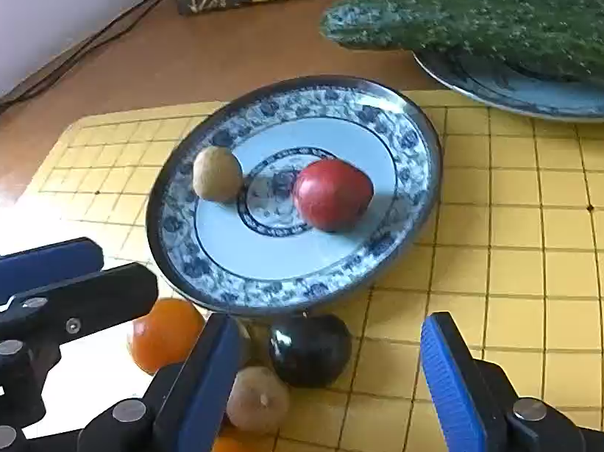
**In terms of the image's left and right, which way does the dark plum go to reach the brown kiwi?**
left

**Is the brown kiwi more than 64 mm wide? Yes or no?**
No.

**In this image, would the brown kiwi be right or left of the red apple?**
left

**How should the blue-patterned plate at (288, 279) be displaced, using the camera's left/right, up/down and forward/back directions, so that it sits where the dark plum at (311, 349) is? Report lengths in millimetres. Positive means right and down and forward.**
(12, 18, -41)

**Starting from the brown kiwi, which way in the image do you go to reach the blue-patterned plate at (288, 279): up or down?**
down

